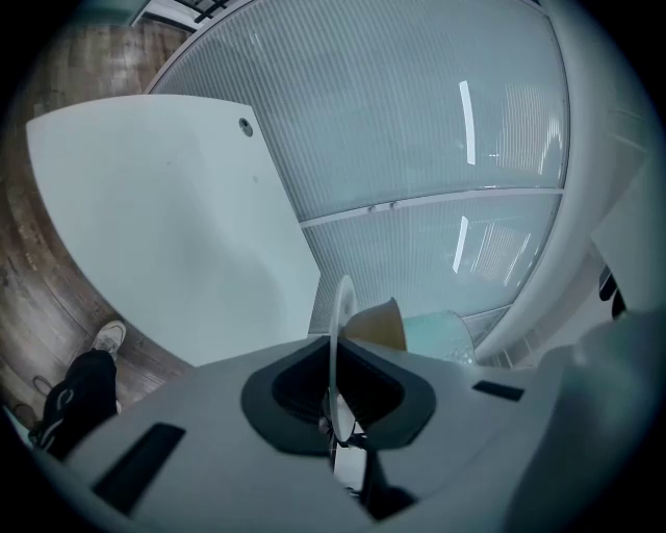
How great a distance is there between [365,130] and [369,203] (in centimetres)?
30.2

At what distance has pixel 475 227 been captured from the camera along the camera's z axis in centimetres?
66.1

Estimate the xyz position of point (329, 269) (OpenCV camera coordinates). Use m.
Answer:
(-0.026, 0.030, 0.940)

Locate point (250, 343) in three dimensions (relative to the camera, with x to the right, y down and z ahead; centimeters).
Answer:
(-19.1, 18.1, 31.3)

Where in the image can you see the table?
(156,207)

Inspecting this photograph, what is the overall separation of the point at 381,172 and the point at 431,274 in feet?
2.24

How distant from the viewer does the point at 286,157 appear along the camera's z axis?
569 mm

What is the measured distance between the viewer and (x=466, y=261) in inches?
31.68

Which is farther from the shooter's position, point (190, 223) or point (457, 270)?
point (457, 270)

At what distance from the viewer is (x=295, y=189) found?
2.168 ft

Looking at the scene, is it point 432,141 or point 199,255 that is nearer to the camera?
point 199,255

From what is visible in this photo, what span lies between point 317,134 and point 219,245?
1.780 ft

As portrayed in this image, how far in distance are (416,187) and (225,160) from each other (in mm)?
697

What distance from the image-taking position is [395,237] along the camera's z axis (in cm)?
76.3

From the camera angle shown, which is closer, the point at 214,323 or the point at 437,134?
the point at 214,323

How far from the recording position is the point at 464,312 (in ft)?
3.73

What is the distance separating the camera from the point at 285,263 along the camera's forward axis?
0.53 meters

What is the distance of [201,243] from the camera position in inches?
9.35
